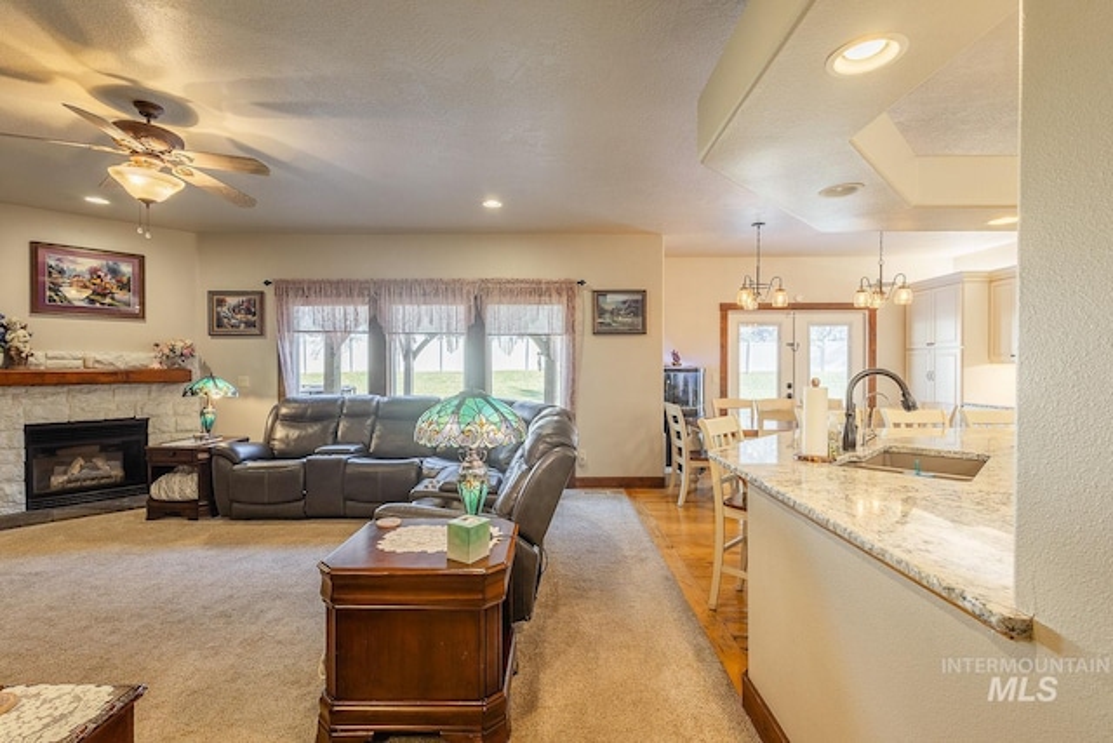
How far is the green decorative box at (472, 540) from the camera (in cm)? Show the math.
Endpoints: (468, 515), (468, 564)
True span ≈ 16.8 cm
Span in pixels = 564 - 515 = 49 px
Focal length ≈ 500 px
Depth = focal length × true span / span in pixels = 500 × 16.8 / 49 = 171.4 cm
